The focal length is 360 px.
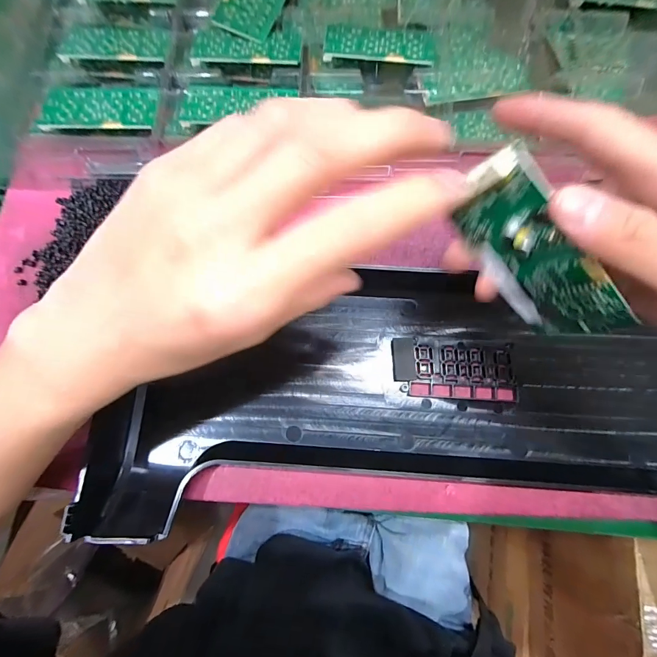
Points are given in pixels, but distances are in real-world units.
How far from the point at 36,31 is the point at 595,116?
1.542 feet

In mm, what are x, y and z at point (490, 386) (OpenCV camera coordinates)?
(120, 43, 268)

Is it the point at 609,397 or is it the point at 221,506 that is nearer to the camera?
the point at 609,397

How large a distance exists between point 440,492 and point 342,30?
39.0cm

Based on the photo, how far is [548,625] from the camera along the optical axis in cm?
61.3

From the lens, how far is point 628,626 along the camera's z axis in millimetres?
456

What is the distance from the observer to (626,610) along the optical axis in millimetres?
461

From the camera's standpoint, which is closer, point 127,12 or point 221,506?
point 127,12

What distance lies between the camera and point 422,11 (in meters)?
0.34

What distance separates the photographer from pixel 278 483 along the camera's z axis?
0.840ft

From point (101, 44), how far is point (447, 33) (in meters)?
0.31

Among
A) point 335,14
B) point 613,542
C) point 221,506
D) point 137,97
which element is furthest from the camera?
point 221,506

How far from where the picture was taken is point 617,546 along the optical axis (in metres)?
0.50

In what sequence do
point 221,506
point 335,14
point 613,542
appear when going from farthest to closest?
point 221,506, point 613,542, point 335,14

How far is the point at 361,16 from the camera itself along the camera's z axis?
0.34 metres

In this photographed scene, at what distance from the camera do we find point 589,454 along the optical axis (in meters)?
0.26

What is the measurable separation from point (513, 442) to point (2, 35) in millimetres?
548

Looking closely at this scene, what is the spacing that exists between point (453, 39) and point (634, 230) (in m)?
0.31

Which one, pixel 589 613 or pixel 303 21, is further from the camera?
pixel 589 613

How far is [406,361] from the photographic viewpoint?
0.885 feet

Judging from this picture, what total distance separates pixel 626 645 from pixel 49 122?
2.770 ft

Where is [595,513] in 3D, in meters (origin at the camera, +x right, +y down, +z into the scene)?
(0.185, 0.128, 0.250)

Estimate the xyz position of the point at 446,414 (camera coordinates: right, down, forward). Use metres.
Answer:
(0.086, 0.063, 0.263)
